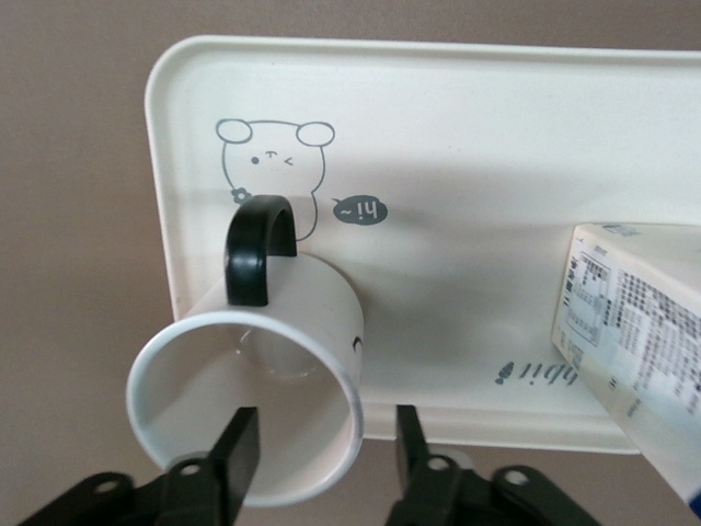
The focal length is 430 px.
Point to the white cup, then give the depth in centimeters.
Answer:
(274,351), 25.0 centimeters

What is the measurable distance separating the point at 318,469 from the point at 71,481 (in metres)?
0.23

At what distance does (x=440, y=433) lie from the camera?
0.865ft

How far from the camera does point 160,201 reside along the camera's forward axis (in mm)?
216

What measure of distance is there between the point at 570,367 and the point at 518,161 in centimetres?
12.6

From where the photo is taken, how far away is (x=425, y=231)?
223 mm

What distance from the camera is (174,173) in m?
0.22

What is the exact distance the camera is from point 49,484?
30.9cm

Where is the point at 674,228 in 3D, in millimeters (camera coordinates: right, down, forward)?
(153, -19, 201)

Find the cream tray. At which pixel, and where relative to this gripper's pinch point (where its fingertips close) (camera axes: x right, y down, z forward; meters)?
[460, 143], offset (0.062, -0.123, 0.042)

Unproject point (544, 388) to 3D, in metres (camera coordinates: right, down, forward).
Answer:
(0.114, 0.072, 0.252)

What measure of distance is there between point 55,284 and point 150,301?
0.190 feet

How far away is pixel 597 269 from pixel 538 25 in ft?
0.37

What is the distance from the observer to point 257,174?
217 mm

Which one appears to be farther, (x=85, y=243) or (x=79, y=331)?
(x=79, y=331)

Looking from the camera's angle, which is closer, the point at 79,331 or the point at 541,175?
the point at 541,175

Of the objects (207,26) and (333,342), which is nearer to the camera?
(333,342)

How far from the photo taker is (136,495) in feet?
0.36

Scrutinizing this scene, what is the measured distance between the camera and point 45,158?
22.3 cm
